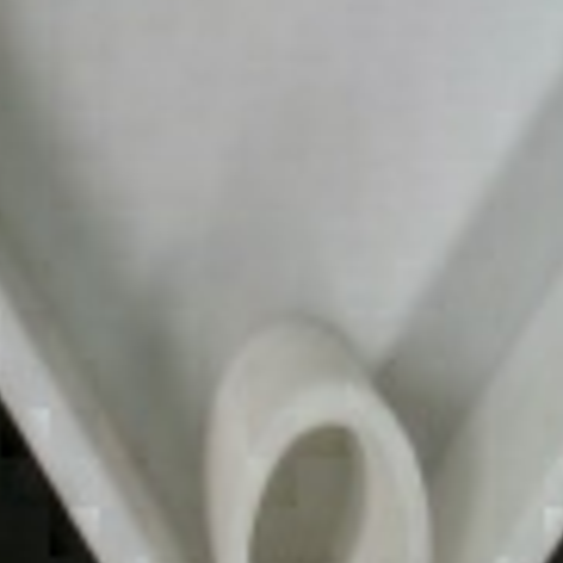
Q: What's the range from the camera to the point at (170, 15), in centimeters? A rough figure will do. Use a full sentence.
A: The z-distance from the camera to the point at (170, 15) is 16 cm.
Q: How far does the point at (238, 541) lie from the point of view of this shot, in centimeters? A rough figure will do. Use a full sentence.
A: The point at (238, 541) lies at roughly 15 cm from the camera.
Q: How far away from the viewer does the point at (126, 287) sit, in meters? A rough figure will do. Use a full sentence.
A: The camera is separated from the point at (126, 287) by 0.17 m.
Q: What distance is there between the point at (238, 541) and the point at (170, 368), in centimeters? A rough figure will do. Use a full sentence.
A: The estimated distance from the point at (170, 368) to the point at (238, 541) is 3 cm.
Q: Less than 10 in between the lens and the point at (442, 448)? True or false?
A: true
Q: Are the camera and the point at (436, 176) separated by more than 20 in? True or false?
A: false
